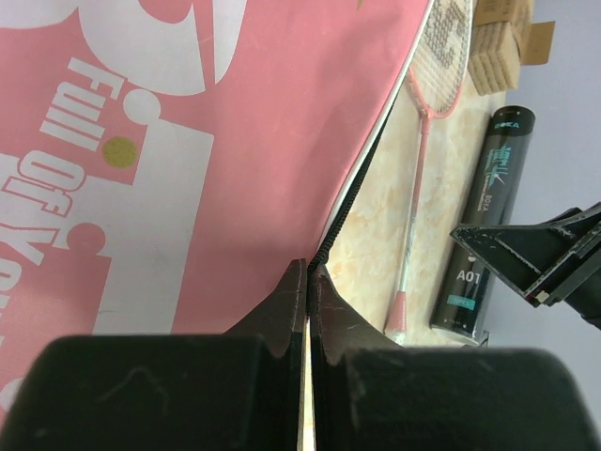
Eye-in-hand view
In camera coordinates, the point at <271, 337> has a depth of 0.077 m.
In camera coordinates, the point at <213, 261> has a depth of 0.160 m.
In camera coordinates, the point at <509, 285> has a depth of 0.315 m.
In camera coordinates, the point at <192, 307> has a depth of 0.160 m.
